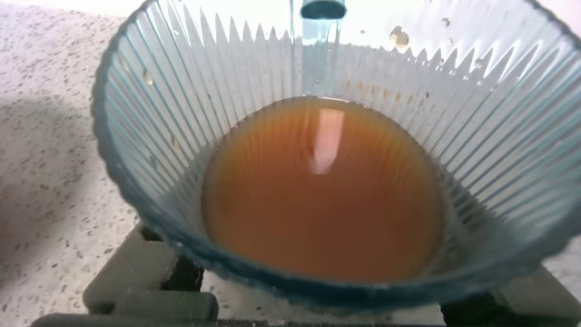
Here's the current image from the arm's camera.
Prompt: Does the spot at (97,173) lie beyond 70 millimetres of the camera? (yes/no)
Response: yes

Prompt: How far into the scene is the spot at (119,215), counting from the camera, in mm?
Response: 154 millimetres

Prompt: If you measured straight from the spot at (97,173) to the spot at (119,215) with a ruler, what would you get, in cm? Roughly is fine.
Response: 3 centimetres

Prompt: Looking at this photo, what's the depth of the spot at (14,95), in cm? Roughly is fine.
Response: 20 centimetres

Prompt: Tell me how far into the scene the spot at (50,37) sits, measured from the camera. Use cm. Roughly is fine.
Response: 24 centimetres

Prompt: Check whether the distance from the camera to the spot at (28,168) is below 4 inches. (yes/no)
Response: no

